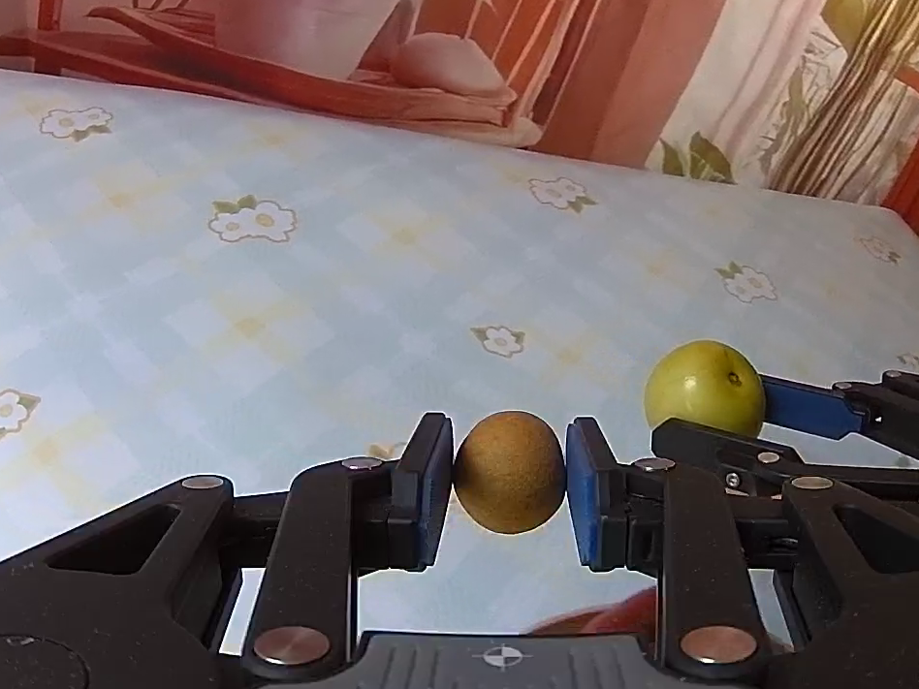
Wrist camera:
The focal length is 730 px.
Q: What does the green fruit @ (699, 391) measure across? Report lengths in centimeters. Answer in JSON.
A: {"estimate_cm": 4.6}
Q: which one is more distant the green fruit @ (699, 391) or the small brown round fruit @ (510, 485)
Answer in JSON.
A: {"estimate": "green fruit"}
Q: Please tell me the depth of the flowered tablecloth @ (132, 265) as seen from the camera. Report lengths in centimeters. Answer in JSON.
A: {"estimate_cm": 30.9}
